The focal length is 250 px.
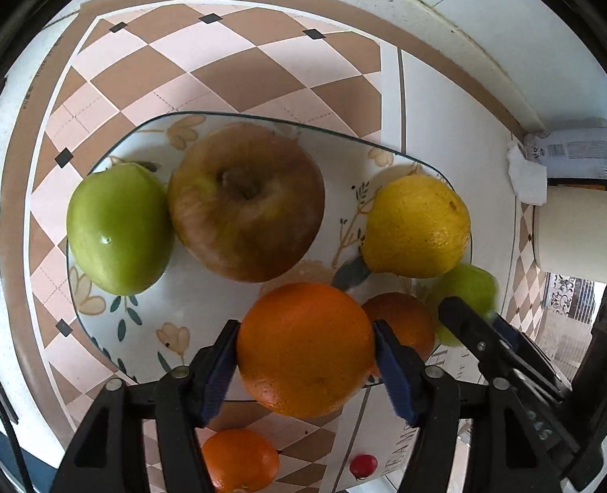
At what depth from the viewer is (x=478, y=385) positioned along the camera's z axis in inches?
2.52

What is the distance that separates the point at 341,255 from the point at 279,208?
0.081 meters

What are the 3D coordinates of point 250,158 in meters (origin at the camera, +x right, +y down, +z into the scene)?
(-0.018, -0.030, 0.079)

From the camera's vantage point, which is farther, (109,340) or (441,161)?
(441,161)

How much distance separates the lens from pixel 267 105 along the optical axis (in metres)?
0.140

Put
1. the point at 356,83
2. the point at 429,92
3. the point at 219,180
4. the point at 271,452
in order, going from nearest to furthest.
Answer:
the point at 219,180 → the point at 271,452 → the point at 356,83 → the point at 429,92

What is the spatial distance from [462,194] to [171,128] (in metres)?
0.245

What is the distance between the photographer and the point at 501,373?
0.249 ft

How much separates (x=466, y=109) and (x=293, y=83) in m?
0.201

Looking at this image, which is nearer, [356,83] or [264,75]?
[264,75]

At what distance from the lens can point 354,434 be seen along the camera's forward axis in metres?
0.191

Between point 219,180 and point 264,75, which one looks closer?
point 219,180

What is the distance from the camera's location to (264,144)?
0.270 feet

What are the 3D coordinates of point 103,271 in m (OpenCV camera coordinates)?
(-0.079, 0.009, 0.072)

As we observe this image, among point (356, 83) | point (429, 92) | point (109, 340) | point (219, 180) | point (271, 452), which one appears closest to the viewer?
point (219, 180)

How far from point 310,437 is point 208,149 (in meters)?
0.237

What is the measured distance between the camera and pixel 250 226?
3.20 inches

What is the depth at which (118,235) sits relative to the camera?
0.232 ft

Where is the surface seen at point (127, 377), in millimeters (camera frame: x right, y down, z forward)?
(-128, 93, 124)

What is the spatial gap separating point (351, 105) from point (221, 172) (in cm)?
13.0

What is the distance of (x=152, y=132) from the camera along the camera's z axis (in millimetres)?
99

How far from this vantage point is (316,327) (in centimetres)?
9.7

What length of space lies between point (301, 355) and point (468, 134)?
0.879 ft
